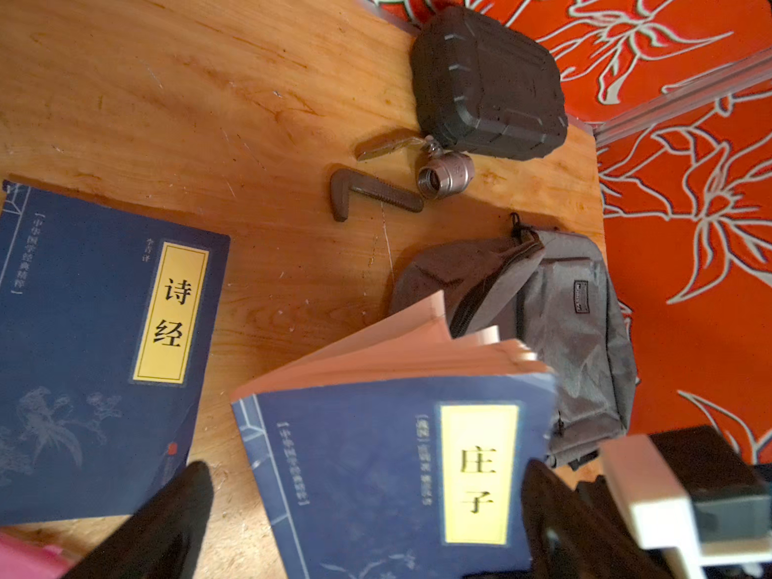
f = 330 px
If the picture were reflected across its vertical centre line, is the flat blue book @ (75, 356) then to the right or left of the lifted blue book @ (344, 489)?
right

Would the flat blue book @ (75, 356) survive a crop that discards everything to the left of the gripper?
no

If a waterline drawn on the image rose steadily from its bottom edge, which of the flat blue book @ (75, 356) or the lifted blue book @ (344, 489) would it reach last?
the flat blue book

